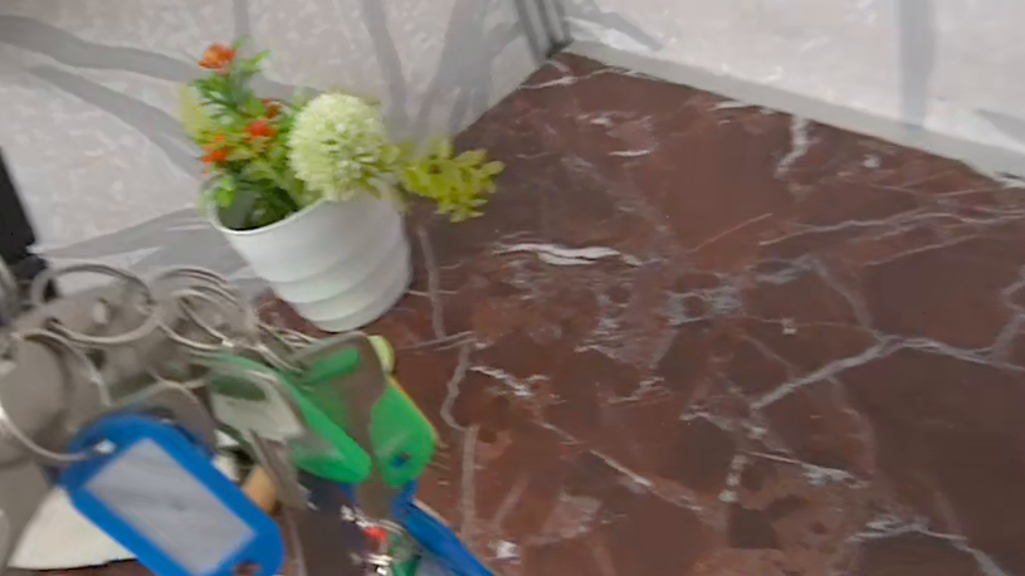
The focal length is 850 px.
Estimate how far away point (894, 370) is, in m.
0.446
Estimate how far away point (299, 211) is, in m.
0.620
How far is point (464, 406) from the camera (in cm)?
55.5
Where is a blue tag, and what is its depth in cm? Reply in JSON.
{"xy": [149, 488], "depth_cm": 14.9}
